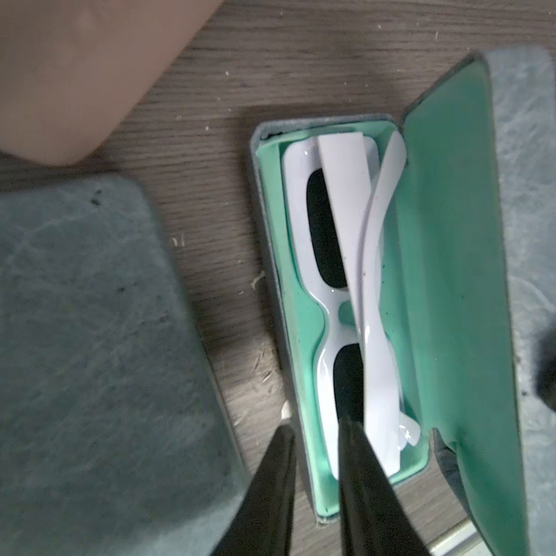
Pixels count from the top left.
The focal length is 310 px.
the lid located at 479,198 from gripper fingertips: 8.5 centimetres.
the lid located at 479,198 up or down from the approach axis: Up.
